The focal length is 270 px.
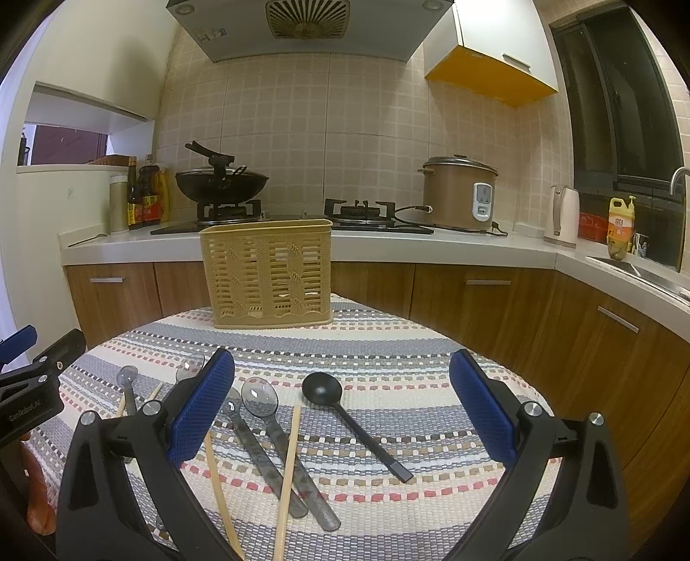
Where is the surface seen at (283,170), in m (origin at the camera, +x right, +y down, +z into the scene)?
(-0.245, -0.446, 0.994)

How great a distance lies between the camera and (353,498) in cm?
13.8

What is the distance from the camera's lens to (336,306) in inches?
17.28

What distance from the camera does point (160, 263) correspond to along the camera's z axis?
1.614 feet

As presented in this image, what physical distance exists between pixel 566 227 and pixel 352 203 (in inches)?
35.02

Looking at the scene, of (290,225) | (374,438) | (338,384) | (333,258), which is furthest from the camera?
(333,258)

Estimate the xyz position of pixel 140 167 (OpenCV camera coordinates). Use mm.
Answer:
(-798, -443, 740)

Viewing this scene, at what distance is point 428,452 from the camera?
173 millimetres

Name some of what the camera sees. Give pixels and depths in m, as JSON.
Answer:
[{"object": "counter", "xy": [431, 250], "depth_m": 0.526}, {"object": "black spoon", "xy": [354, 427], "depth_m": 0.199}, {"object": "tan slotted utensil basket", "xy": [268, 274], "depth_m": 0.344}, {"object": "kettle", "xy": [563, 216], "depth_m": 0.728}, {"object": "rice cooker", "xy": [459, 192], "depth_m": 0.743}]

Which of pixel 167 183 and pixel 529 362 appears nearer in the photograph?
pixel 529 362

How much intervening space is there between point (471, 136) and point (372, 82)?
0.513 meters

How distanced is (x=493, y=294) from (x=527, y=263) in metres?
0.123

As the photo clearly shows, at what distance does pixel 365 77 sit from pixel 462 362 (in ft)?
3.954

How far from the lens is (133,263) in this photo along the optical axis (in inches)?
18.86

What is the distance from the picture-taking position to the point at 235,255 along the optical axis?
1.078ft

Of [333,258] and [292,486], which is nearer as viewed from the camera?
[292,486]

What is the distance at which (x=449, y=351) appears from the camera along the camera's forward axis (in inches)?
12.17

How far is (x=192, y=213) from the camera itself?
99.7 cm
